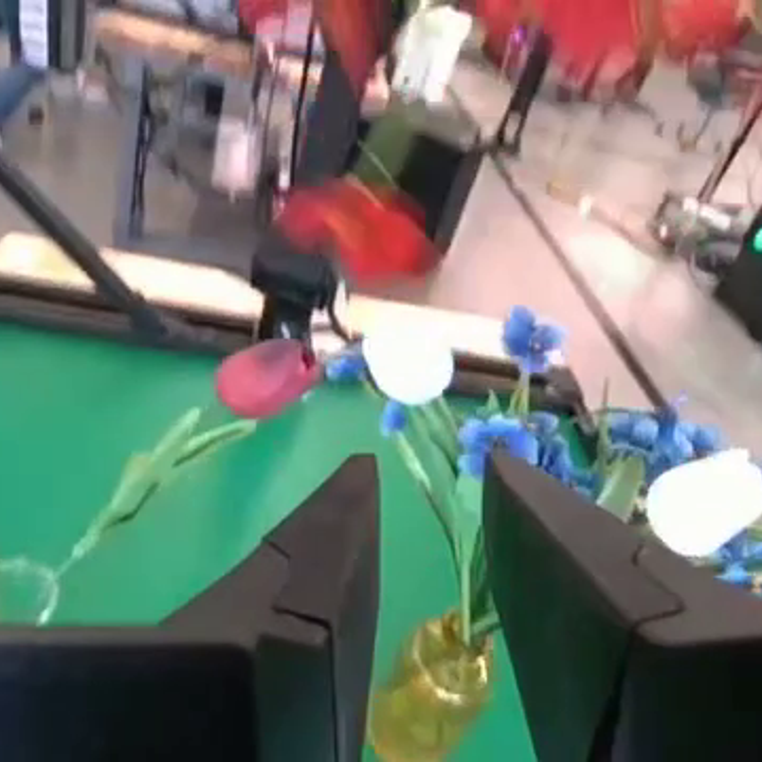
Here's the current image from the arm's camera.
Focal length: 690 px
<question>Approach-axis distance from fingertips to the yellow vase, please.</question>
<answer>9.2 inches.</answer>
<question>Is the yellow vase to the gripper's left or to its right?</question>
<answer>Right.</answer>
